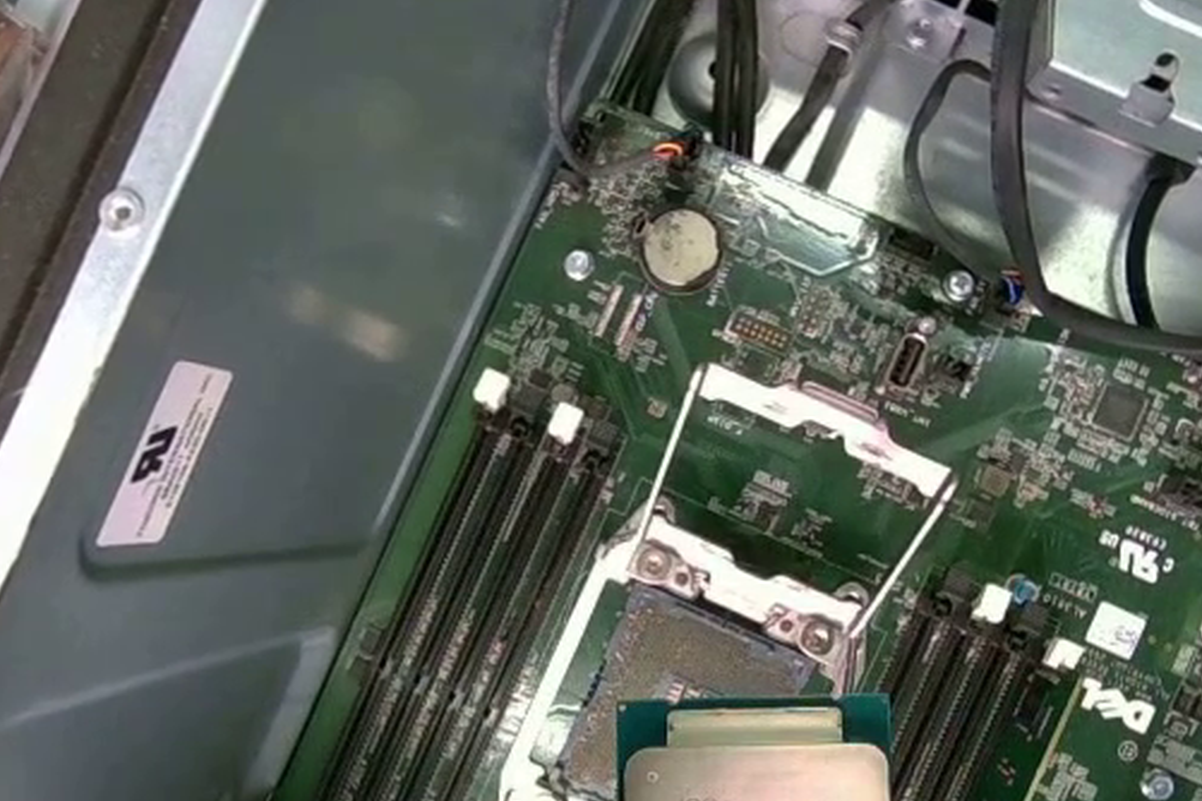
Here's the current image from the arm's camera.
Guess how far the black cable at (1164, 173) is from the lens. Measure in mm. 257 mm.
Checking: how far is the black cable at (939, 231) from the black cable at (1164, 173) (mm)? 67 mm.
